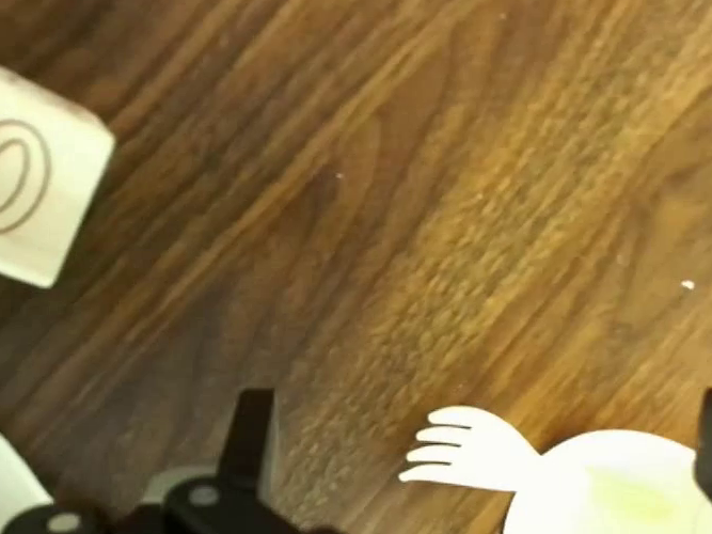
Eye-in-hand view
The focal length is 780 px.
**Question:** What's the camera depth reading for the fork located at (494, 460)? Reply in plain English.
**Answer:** In this image, the depth of the fork located at (494, 460) is roughly 26.2 cm.

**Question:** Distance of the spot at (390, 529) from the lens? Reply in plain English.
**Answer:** As far as I can tell, the spot at (390, 529) is 25.0 cm from the camera.

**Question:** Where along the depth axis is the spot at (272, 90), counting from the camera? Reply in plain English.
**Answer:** The scene depth at the spot at (272, 90) is 18.5 cm.

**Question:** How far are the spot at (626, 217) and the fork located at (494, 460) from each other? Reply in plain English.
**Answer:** The 3D distance between the spot at (626, 217) and the fork located at (494, 460) comes to 9.1 cm.

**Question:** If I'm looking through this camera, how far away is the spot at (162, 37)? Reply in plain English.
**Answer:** The depth of the spot at (162, 37) is 16.9 cm.

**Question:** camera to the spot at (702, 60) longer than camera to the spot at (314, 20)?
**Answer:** Yes

